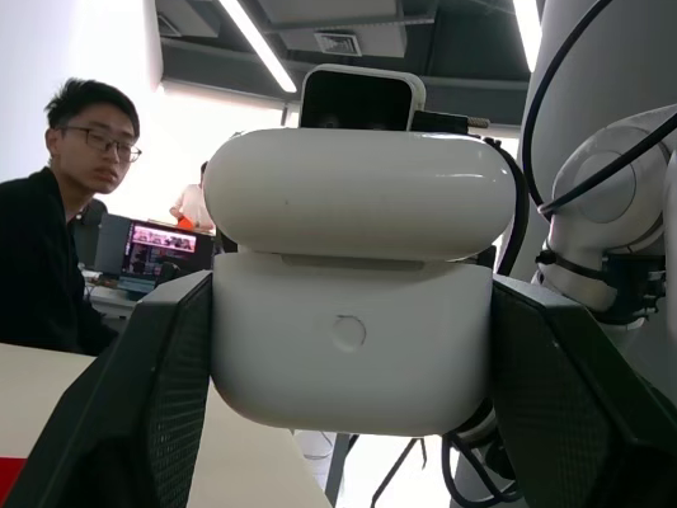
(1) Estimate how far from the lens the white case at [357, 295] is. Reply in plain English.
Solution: Looks like 8.8 centimeters.
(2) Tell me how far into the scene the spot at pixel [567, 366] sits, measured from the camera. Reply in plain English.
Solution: It's roughly 6.8 centimeters from the lens.
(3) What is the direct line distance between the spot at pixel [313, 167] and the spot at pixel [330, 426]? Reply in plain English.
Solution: The distance is about 4.5 centimeters.
